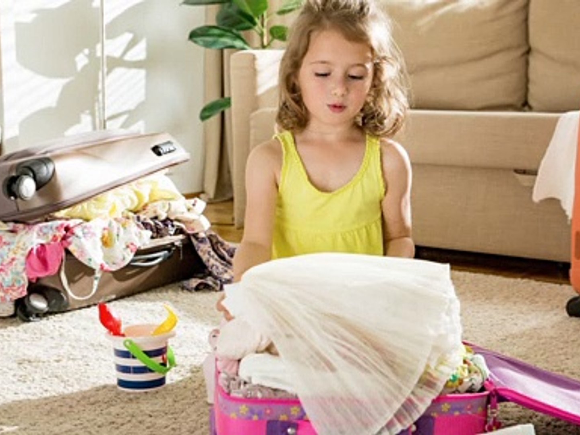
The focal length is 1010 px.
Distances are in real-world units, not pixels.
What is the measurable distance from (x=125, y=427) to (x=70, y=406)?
14 cm

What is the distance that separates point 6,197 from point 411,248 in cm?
93

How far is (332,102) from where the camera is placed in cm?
159

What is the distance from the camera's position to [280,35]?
12.5ft

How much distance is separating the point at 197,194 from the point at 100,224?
2.05 metres

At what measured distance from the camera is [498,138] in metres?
2.67

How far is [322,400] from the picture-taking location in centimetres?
123

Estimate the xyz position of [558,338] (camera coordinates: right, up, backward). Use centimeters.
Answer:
(53, -24, -199)

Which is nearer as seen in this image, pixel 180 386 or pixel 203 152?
pixel 180 386

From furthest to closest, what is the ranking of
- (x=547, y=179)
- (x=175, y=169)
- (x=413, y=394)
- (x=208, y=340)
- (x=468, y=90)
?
(x=175, y=169)
(x=468, y=90)
(x=547, y=179)
(x=208, y=340)
(x=413, y=394)

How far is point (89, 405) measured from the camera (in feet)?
5.22

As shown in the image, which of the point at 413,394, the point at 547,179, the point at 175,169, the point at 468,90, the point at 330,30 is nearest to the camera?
the point at 413,394

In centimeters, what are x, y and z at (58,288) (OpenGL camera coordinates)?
(-49, -15, -215)

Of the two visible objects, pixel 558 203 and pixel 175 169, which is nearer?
pixel 558 203

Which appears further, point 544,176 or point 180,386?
point 544,176

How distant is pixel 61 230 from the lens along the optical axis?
7.06 feet

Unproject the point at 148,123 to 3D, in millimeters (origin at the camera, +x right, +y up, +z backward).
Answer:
(-567, 377, -4041)

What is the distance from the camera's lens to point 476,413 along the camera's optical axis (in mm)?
1295

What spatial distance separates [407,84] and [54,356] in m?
1.74

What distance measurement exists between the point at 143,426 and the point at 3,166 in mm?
894

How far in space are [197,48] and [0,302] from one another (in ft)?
7.50

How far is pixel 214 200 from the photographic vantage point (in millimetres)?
4244

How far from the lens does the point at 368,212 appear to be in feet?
5.42
